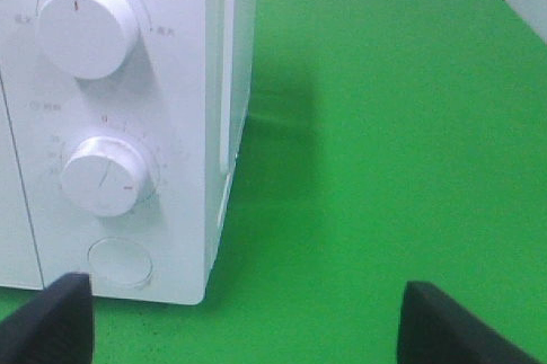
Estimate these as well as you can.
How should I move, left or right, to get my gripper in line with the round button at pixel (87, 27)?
I'm going with left.
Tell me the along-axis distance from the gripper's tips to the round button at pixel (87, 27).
0.13 m ahead.
